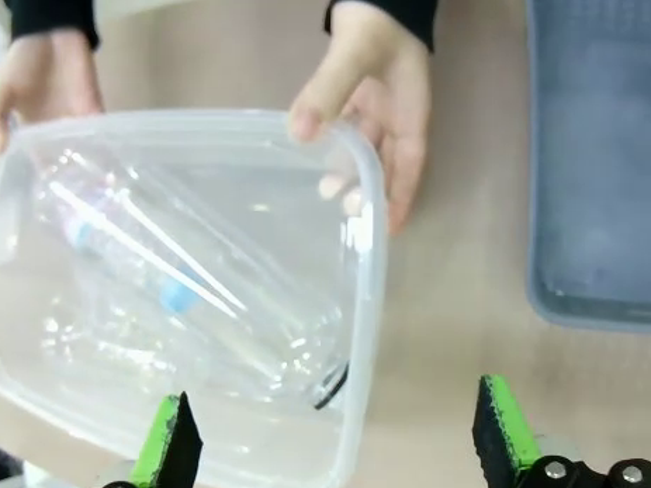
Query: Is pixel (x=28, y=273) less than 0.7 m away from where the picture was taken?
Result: Yep
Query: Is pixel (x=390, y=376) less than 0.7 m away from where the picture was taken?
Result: Yep
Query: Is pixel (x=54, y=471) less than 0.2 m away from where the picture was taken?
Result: Nope
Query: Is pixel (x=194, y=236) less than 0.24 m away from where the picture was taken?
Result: Nope
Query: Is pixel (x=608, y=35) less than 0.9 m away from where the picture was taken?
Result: Yep
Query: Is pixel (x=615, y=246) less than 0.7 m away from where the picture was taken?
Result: Yep
